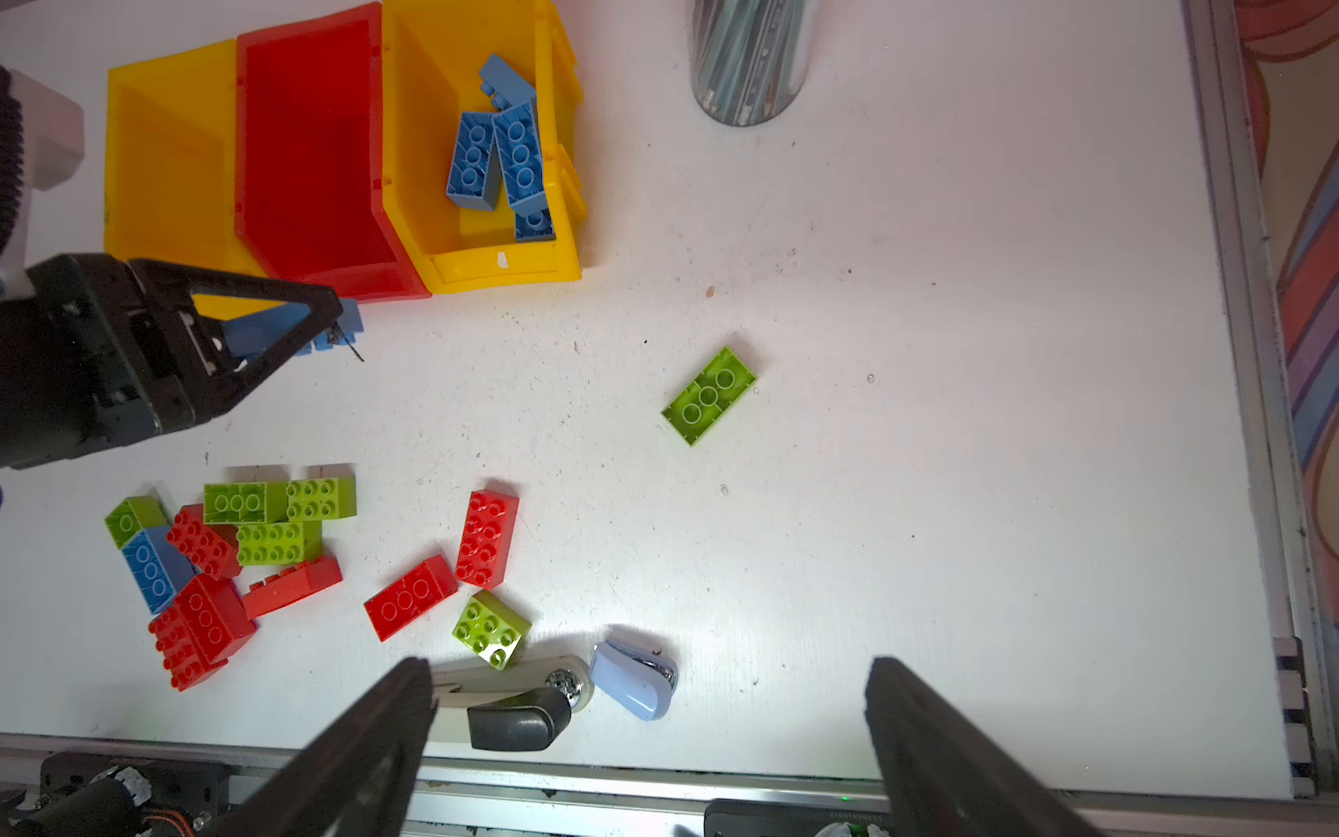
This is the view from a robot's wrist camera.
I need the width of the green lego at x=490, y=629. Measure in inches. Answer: 1.8 inches.
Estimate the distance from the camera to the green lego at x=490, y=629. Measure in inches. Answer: 13.6 inches.
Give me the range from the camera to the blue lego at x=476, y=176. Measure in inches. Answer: 14.1 inches.
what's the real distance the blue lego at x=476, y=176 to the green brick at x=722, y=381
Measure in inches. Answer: 9.3 inches.
